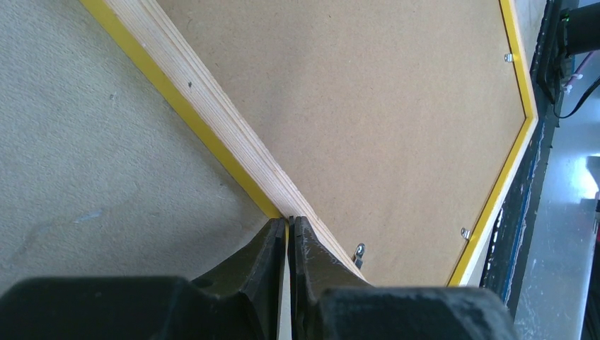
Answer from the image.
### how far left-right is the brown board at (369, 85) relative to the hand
0.049 metres right

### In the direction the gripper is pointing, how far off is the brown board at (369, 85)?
0.090 metres

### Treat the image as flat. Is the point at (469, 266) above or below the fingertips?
below

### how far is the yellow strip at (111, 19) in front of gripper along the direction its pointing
0.029 metres

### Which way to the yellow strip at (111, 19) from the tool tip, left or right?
left

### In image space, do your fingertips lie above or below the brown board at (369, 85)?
below

